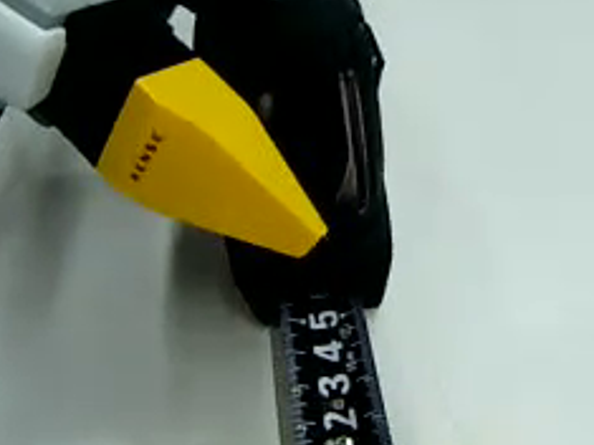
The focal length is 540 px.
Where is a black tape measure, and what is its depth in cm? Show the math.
Position in the image: (334, 418)
Edges: (283, 416), (379, 395)
Apparent size = sqrt((379 - 283)^2 + (416 - 395)^2) = 98 px
Actual size: about 2.3 cm
Depth = focal length * actual size / apparent size = 540 * 2.3 / 98 = 12.7 cm
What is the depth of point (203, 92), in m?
0.107
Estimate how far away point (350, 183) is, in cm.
12.9
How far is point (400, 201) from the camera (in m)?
0.186
